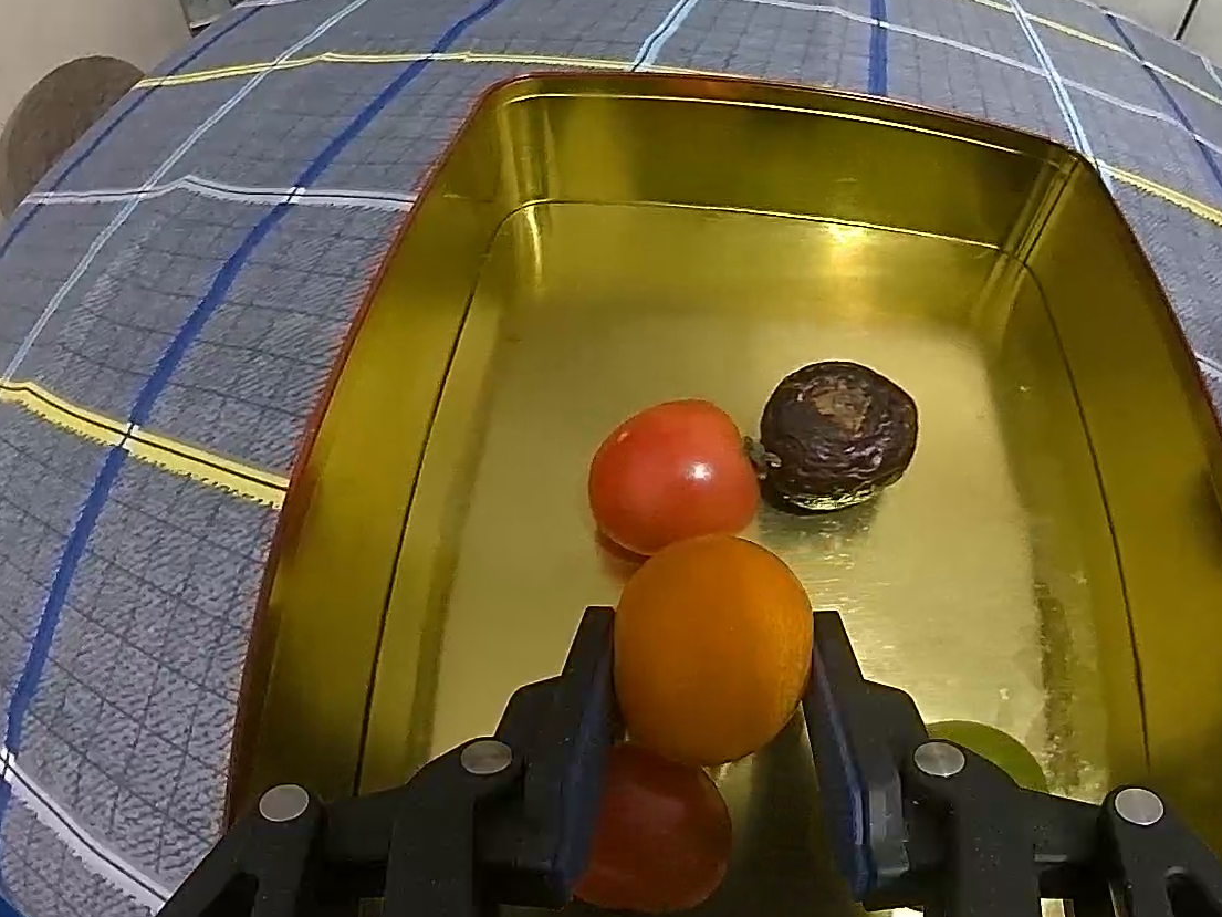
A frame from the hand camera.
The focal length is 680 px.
From the camera, how far is the orange at (x=714, y=618)?
About 98 millimetres.

Looking at the picture, what's the actual width of the orange at (x=714, y=618)?
About 30 millimetres.

For a two-finger grasp, how wide is the dark brown fruit at (x=837, y=428)?
About 33 millimetres.

